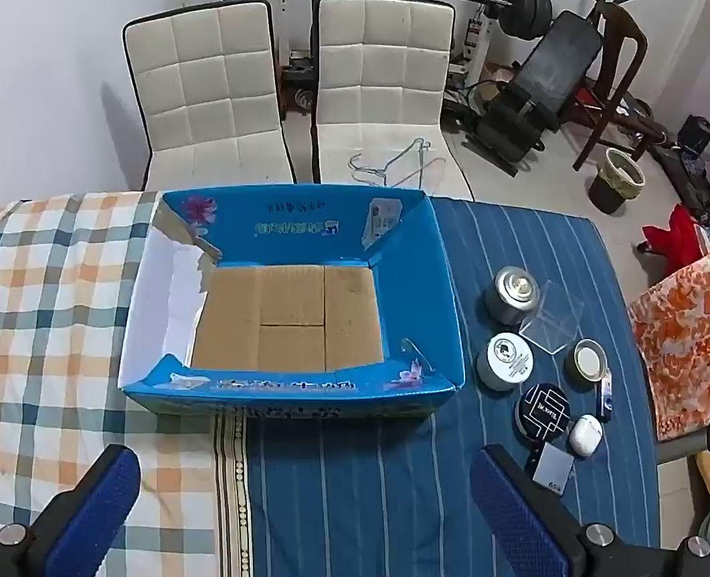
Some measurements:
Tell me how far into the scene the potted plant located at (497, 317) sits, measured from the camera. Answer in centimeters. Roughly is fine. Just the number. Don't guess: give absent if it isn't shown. absent
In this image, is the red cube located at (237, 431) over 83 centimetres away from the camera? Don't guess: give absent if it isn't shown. absent
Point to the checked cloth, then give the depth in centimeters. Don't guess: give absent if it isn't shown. (31, 341), 44 centimetres
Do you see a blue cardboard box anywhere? yes
